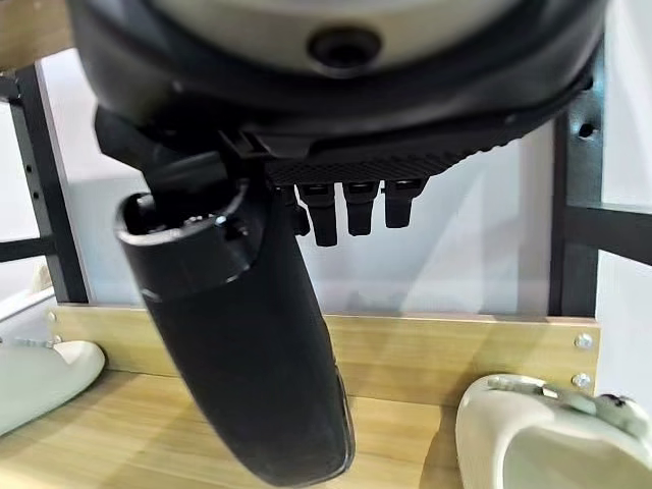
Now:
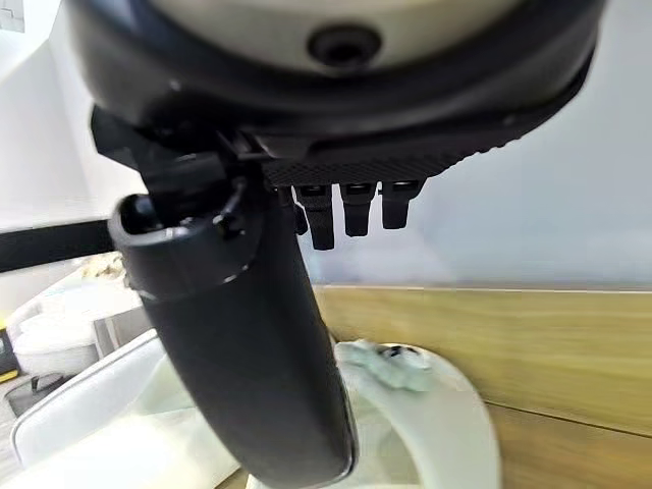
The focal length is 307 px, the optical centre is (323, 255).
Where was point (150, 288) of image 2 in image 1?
on the gripper
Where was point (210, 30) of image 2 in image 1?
on the gripper
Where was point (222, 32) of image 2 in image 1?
on the gripper
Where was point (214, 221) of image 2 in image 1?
on the gripper
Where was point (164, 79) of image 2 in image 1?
on the gripper
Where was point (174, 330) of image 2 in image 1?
on the gripper
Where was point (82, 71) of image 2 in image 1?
on the gripper
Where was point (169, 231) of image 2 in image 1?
on the gripper
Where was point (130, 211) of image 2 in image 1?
on the gripper
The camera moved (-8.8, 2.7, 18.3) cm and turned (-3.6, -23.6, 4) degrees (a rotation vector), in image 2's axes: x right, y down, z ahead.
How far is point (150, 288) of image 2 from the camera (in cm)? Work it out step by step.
Match in image 1: it moves with the camera, so can't triangulate
Estimated depth ≈ 5.6 cm
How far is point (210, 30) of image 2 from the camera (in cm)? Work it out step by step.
Match in image 1: it moves with the camera, so can't triangulate
Estimated depth ≈ 4.5 cm
